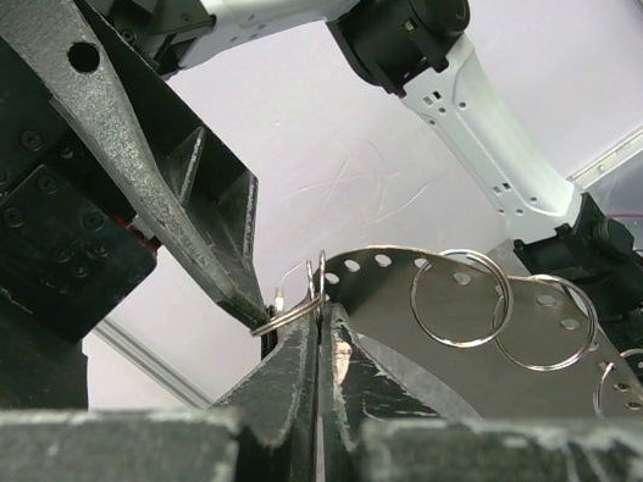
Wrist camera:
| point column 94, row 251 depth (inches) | 7 |
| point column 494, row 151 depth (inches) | 18 |
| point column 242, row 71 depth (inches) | 30 |
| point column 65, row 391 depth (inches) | 6 |
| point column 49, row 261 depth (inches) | 7 |
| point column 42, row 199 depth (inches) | 7 |
